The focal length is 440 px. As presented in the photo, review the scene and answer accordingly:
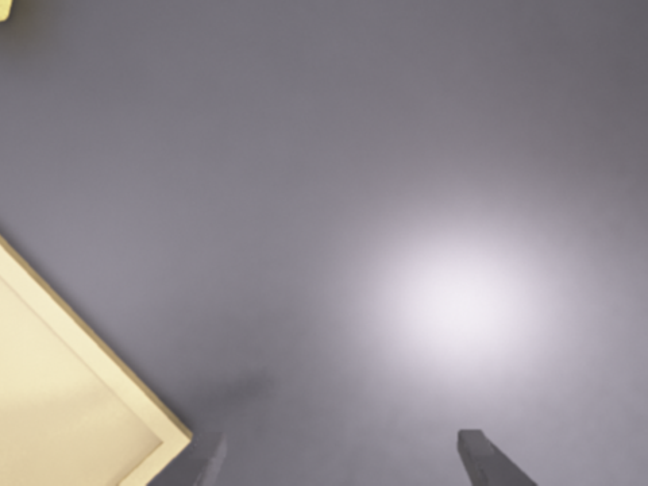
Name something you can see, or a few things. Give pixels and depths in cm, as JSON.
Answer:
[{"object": "tray", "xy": [20, 378], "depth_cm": 20.2}]

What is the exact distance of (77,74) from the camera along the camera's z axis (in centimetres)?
22.2

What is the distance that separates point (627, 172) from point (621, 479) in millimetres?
189

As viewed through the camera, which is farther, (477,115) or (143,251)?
(477,115)

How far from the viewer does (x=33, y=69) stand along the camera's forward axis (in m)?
0.219

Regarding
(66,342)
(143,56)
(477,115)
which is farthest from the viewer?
(477,115)

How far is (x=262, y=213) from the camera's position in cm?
23.1

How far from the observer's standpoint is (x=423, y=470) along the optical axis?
23.3cm

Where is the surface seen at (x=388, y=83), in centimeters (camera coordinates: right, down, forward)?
(3.7, -9.2, 25.2)

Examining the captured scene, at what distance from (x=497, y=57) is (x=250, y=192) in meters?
0.173

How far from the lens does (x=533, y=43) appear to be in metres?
0.272

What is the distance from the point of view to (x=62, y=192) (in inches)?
8.50

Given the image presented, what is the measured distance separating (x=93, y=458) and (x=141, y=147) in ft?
0.478

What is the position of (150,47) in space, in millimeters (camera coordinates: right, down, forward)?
(-88, -99, 230)

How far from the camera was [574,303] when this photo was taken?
259 millimetres

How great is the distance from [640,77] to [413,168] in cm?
17.8

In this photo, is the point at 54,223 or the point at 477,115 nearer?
the point at 54,223

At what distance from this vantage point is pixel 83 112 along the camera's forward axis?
0.221m
